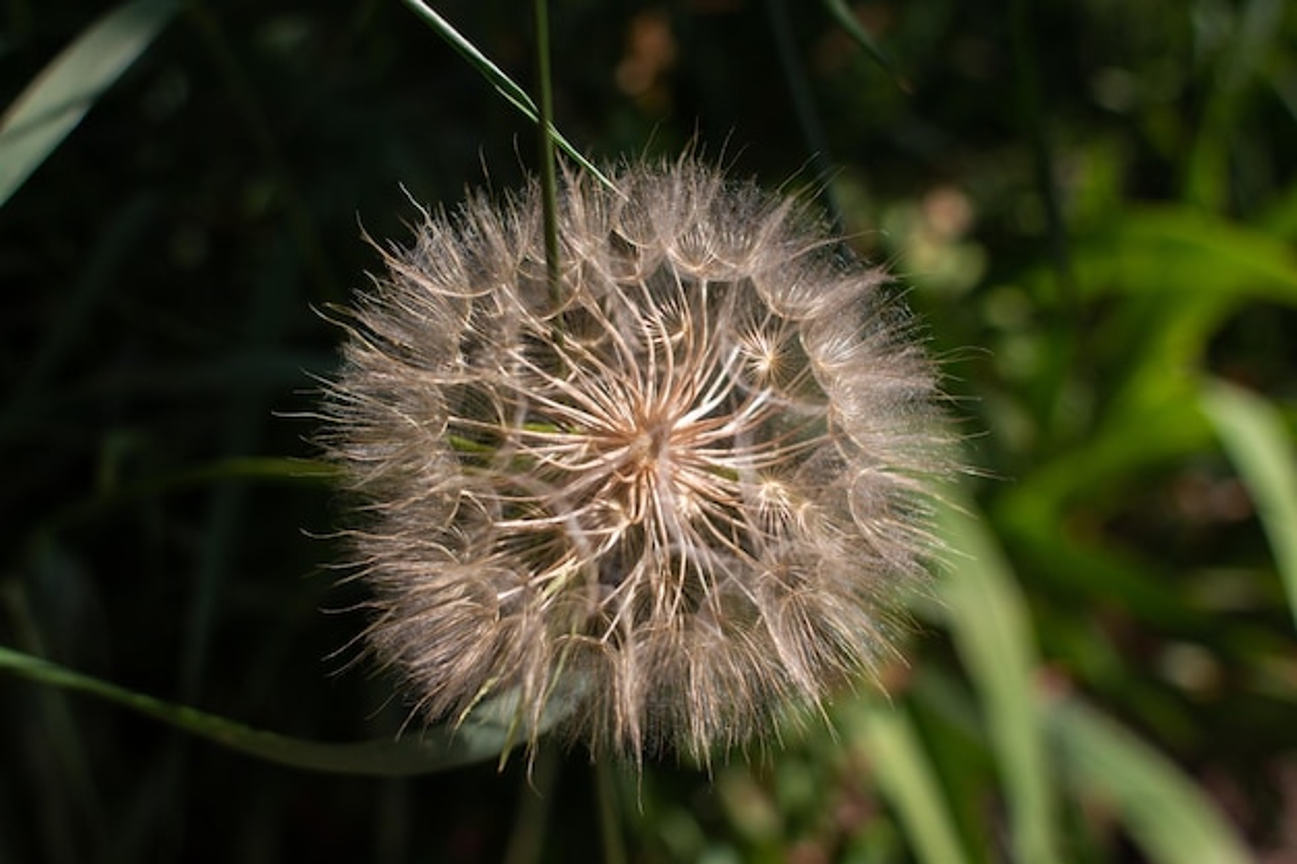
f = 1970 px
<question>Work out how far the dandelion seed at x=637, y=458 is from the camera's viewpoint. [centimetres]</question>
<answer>about 26.2 cm</answer>
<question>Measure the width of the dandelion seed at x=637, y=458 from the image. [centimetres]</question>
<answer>about 7.8 cm</answer>
